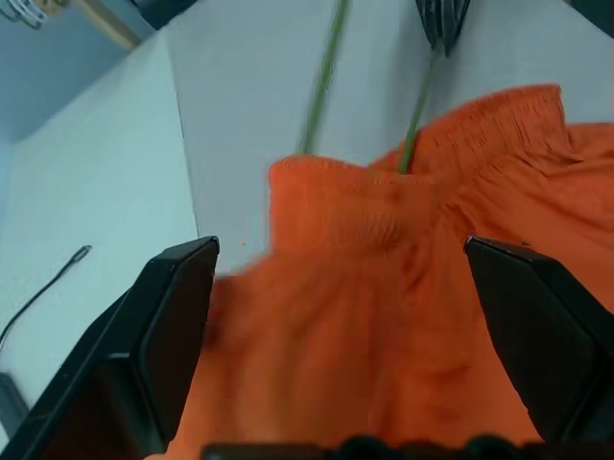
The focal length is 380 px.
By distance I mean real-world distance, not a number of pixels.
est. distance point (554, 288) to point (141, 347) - 7.5 centimetres
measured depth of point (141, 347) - 6.1 centimetres
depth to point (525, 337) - 7.8 centimetres
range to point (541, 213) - 21.3 centimetres
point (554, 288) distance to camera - 7.1 centimetres
